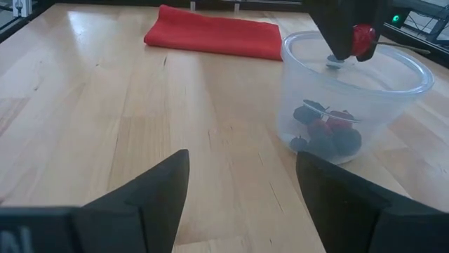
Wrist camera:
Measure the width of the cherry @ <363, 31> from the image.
1.5 centimetres
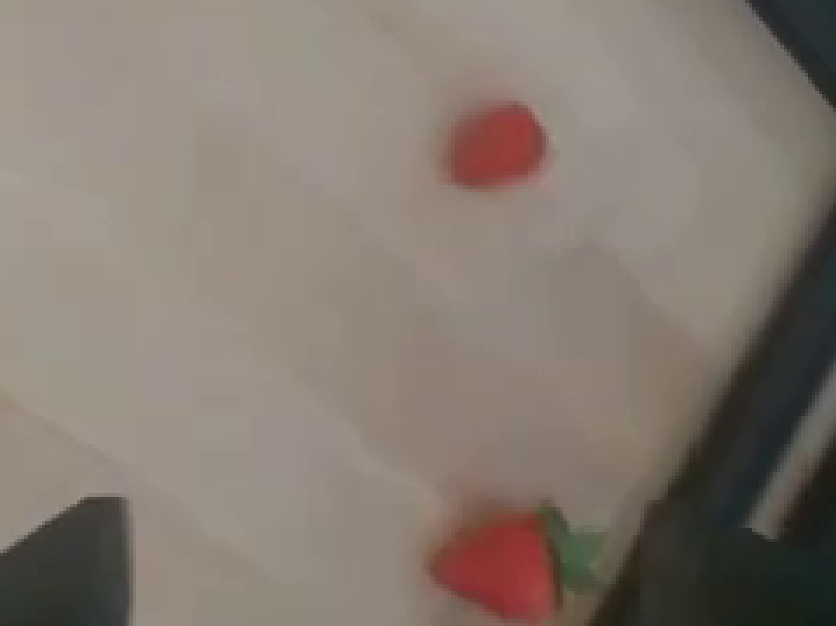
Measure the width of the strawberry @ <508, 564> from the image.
4.4 centimetres
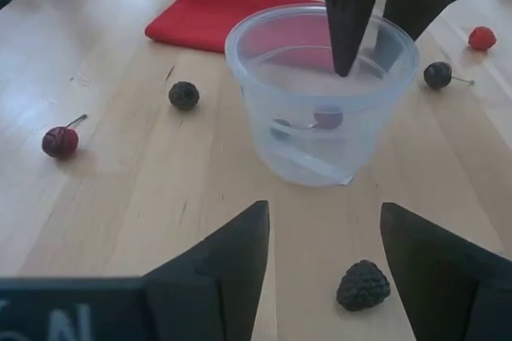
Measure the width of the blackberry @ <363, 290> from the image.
2.7 centimetres
